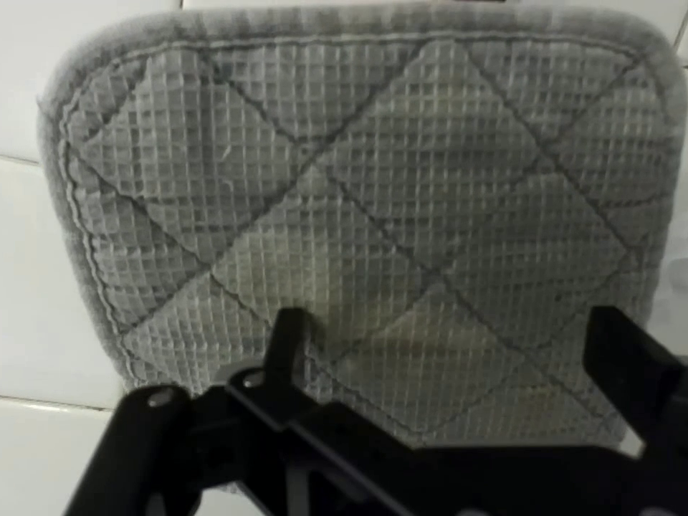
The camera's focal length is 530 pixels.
- Camera-to-surface at <77, 211> range, in inches?
- 5.6 inches
- Tell me if the surface at <239, 223> is nearer to the camera than 3 inches.
- No
- How far off is the surface at <628, 419> from whoever took this picture, in inches?
- 5.3 inches
- does the surface at <127, 426> sit further than 3 inches away from the lens
- Yes
- Which of these is closer to the viewer: the surface at <512, 206> or the surface at <312, 413>?
- The surface at <312, 413>
